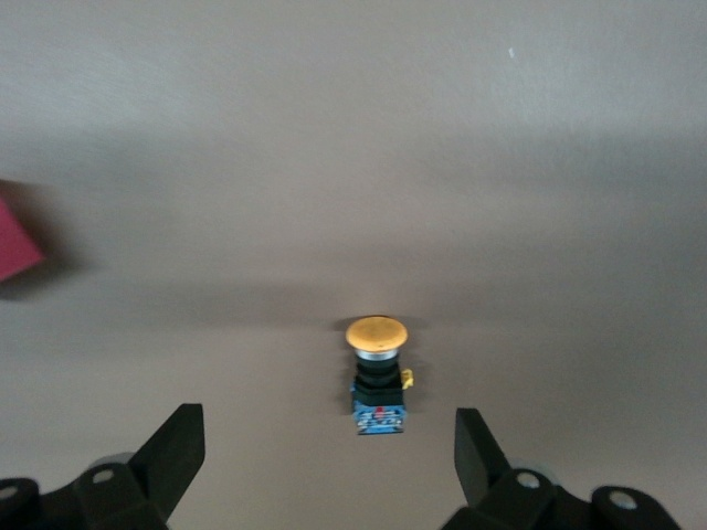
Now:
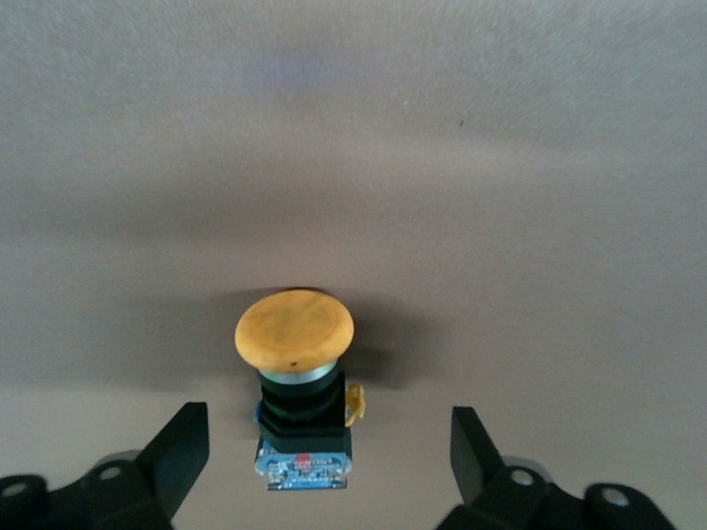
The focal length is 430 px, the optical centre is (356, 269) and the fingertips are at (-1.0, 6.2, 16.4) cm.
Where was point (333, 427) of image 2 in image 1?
[396, 389]
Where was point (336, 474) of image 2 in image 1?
[397, 421]
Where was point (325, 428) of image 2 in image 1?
[392, 389]
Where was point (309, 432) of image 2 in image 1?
[385, 391]
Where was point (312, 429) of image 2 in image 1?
[386, 389]
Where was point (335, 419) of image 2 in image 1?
[396, 384]
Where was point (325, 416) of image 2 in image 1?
[392, 383]
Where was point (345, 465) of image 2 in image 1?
[402, 415]
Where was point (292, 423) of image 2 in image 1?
[373, 386]
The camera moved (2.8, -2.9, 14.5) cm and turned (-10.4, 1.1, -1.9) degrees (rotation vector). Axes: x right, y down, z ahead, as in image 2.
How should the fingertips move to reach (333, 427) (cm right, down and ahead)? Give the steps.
Match in image 1: (396, 389)
Lens distortion: small
With the camera's turn undone = (396, 389) rotated by (10.4, -1.1, 1.9) degrees = (384, 309)
Shift in y = 309 − 427 = -118 px
Pixels from centre = 309 − 269 = 40 px
Depth = (focal length × move down − pixels from centre × move ahead) ÷ shift = (430 × (-2.9) − 40 × 14.5) ÷ (-118) = (-1247 − 580) ÷ (-118) = -1827 ÷ (-118) = 15.5 cm
Right of the camera = (x − centre x) × depth ÷ focal length = (333 − 356) × 15.5 ÷ 430 = -0.8 cm
Down from the camera = (y − centre y) × depth ÷ focal length = (427 − 269) × 15.5 ÷ 430 = 5.7 cm
From the fingertips = (right, down, depth) − fingertips = (-0.8, 5.7, 15.5) − (-1.0, 6.2, 16.4) = (0.2, -0.5, -0.9) cm
Between the fingers? yes
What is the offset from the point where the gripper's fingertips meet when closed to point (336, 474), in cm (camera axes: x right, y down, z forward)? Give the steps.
Match in image 1: (397, 421)
Lens distortion: small
With the camera's turn undone = (397, 421) rotated by (10.4, -1.1, 1.9) degrees = (383, 339)
Shift in y = 339 − 474 = -135 px
Pixels from centre = 339 − 269 = 70 px
Depth = (focal length × move down − pixels from centre × move ahead) ÷ shift = (430 × (-2.9) − 70 × 14.5) ÷ (-135) = (-1247 − 1015) ÷ (-135) = -2262 ÷ (-135) = 16.8 cm
Right of the camera = (x − centre x) × depth ÷ focal length = (336 − 356) × 16.8 ÷ 430 = -0.8 cm
Down from the camera = (y − centre y) × depth ÷ focal length = (474 − 269) × 16.8 ÷ 430 = 8.0 cm
From the fingertips = (right, down, depth) − fingertips = (-0.8, 8.0, 16.8) − (-1.0, 6.2, 16.4) = (0.2, 1.8, 0.4) cm
Between the fingers? no
